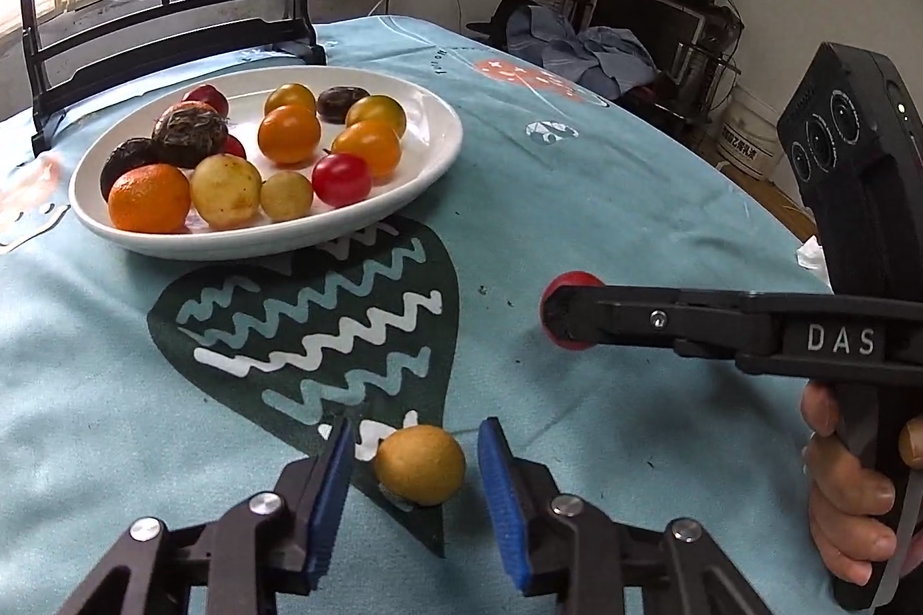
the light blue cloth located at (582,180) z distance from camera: 27.5 cm
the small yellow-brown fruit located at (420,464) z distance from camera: 11.5 cm
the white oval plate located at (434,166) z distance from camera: 19.3 cm
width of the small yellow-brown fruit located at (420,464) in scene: 2.8 cm
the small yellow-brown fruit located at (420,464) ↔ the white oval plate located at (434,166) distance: 14.2 cm
